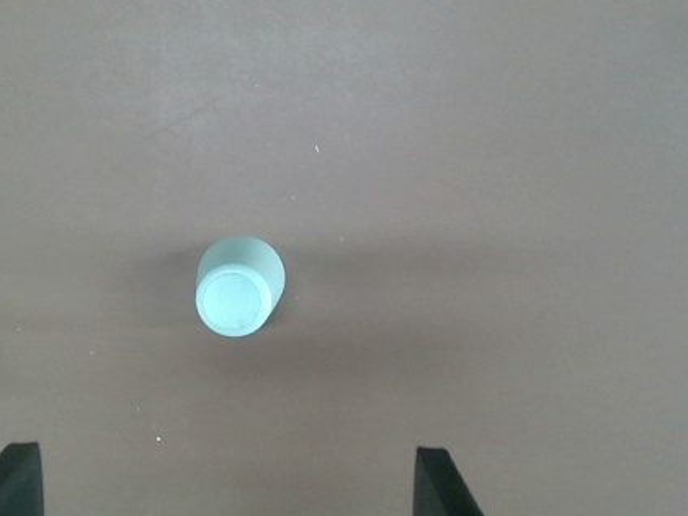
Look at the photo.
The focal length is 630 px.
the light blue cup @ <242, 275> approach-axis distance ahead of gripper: 30 cm.
